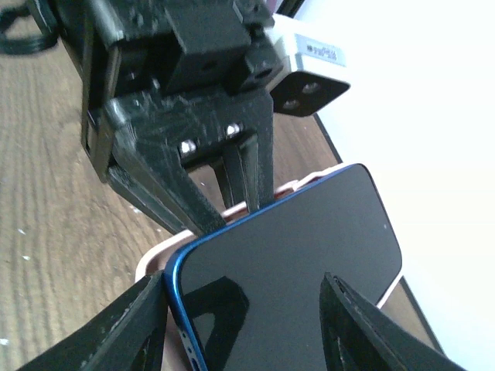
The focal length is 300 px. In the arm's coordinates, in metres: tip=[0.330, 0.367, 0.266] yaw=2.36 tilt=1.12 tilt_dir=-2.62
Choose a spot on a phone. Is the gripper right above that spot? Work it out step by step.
Phone: pixel (243, 285)
Where the gripper would land: (245, 297)
Offset right in the image ≈ -0.001 m
Offset up in the image ≈ 0.004 m
Image right, in the arm's axes = (cos(yaw), sin(yaw)) = (cos(2.36), sin(2.36)) = (-0.710, 0.704)
Image up, in the arm's axes = (-sin(yaw), cos(yaw)) = (-0.704, -0.710)
Move = offset right · image right + offset up · image up = -0.001 · (-0.710, 0.704) + 0.004 · (-0.704, -0.710) = (-0.002, -0.004) m
Goal = tip + move = (0.330, 0.367) + (-0.002, -0.004) = (0.328, 0.363) m
Distance to move = √((-0.002)² + (-0.004)²) = 0.004 m
Lined up (within 0.02 m)? 0.004 < 0.02, so yes
